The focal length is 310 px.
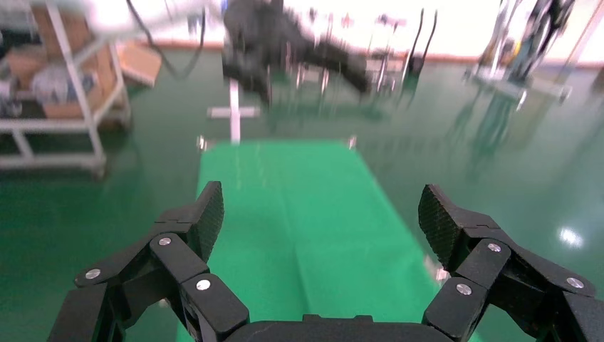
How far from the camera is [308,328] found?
2.78 inches
